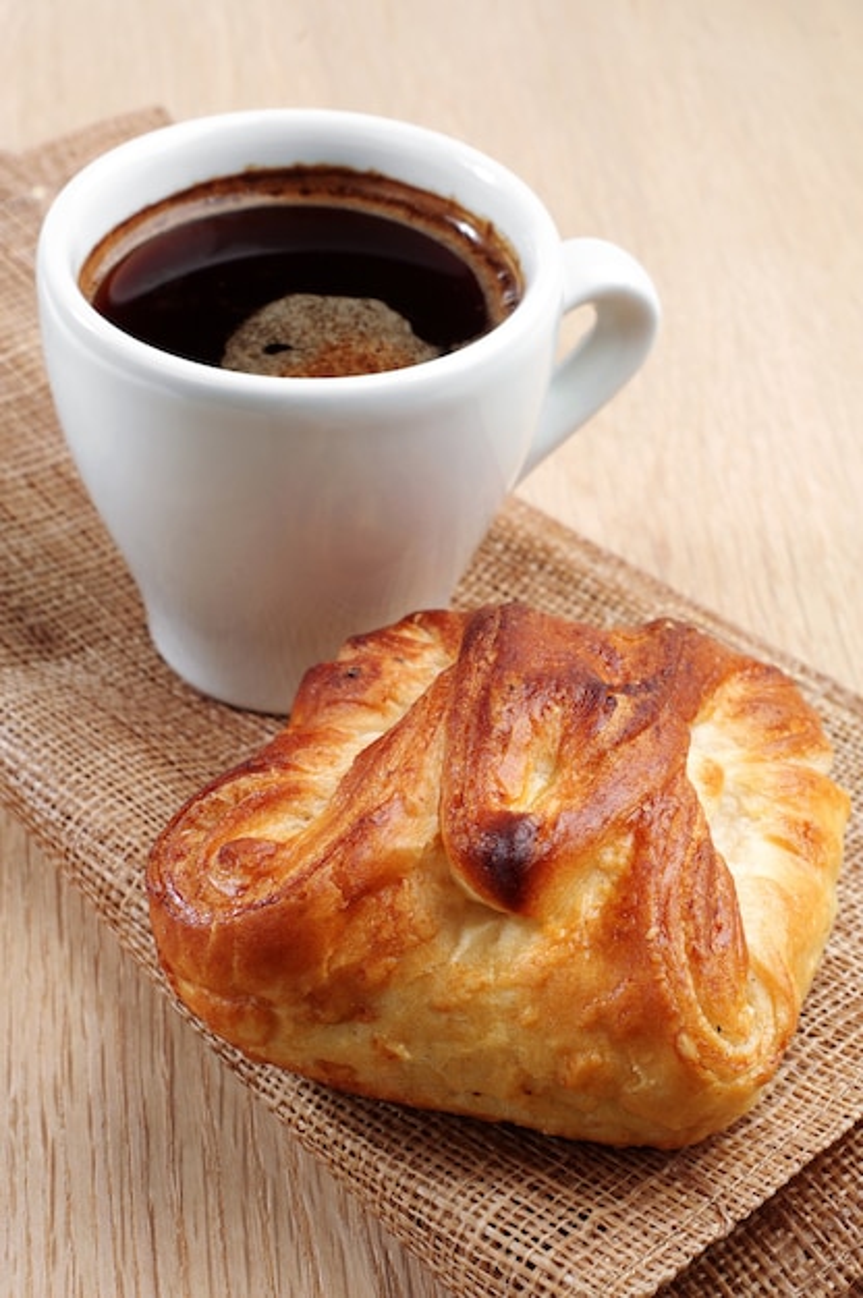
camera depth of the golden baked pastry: 384 millimetres
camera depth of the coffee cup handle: 471 millimetres
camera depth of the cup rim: 467 millimetres
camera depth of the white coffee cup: 425 millimetres
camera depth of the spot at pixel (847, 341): 590 millimetres
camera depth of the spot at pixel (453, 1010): 386 millimetres
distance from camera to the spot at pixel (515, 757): 396 millimetres
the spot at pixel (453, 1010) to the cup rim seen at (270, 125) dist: 156 millimetres
